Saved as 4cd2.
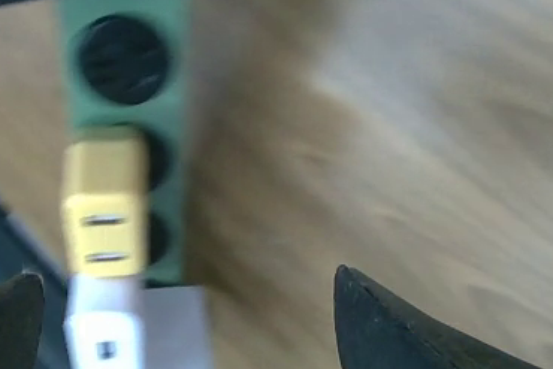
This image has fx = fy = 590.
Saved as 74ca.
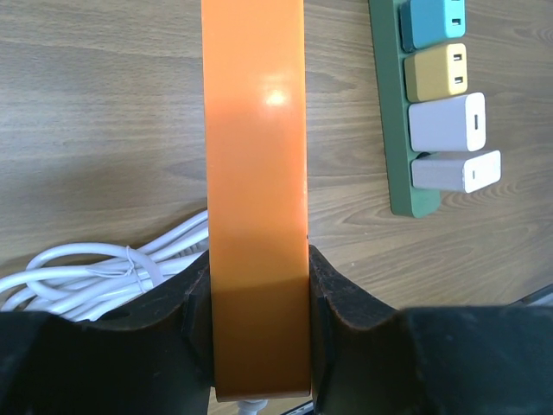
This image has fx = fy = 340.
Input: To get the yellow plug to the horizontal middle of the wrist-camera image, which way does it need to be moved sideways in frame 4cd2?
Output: Right.
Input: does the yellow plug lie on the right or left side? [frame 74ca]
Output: Right.
